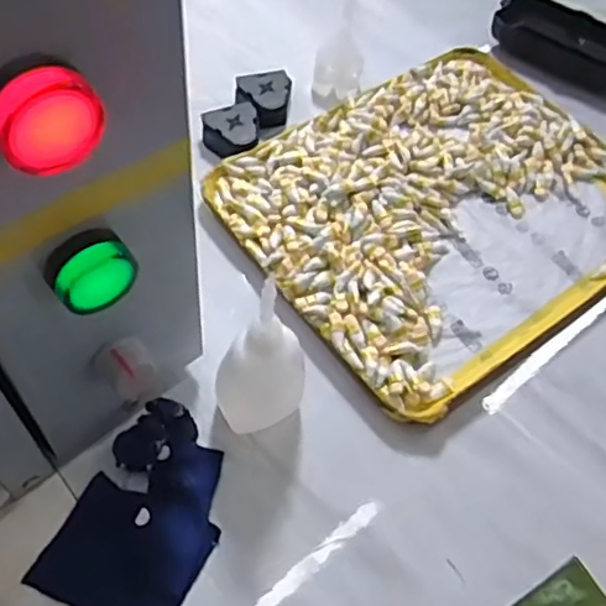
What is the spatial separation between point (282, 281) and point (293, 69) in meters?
0.183

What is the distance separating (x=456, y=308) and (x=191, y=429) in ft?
0.540

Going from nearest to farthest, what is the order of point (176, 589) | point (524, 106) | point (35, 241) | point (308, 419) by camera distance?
point (35, 241), point (176, 589), point (308, 419), point (524, 106)

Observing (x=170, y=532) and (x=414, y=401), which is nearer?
(x=170, y=532)

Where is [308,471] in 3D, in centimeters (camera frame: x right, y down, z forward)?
(0.3, 8.3, 34.9)

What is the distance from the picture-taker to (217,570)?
32.2 cm

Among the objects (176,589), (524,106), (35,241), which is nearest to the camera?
(35,241)

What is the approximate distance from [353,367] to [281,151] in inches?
5.91

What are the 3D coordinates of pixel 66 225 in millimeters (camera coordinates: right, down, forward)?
(-76, -25, 223)

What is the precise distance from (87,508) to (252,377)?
101 mm

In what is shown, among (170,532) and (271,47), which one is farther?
(271,47)

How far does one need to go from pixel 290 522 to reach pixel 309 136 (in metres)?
0.236

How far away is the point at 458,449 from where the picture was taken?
14.24 inches

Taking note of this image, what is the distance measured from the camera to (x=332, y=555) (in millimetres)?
326

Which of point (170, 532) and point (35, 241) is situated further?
point (170, 532)

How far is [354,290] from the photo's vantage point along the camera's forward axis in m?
0.385

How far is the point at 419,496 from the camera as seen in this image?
34.7 cm

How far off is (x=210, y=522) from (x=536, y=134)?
12.52 inches

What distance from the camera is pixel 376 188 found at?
1.415ft

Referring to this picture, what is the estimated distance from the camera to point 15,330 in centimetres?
24.3

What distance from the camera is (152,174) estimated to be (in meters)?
0.234

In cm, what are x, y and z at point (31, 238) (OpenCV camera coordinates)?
(-8.5, -2.0, 21.7)

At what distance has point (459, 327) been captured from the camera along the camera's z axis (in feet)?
1.296
